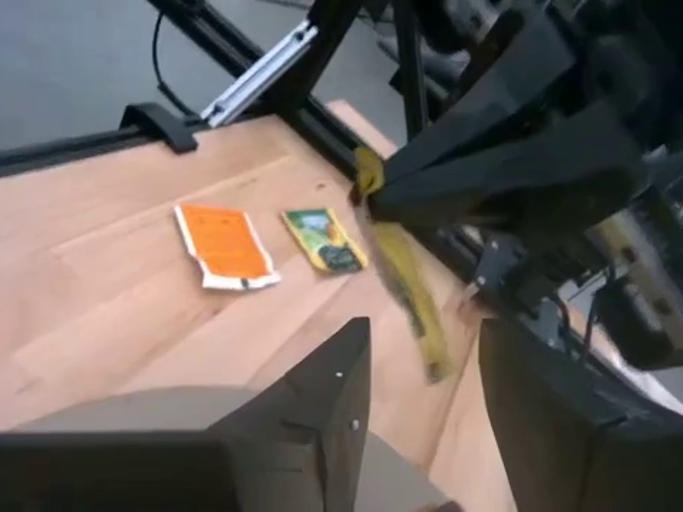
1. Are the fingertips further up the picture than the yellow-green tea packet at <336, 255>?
no
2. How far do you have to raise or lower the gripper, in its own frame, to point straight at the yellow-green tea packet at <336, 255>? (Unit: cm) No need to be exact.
9 centimeters down
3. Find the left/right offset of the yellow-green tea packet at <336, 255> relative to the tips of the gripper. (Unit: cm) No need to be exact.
6 centimeters left
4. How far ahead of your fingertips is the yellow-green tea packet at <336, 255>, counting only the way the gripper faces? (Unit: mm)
303 millimeters
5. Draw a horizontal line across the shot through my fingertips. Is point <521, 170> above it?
yes
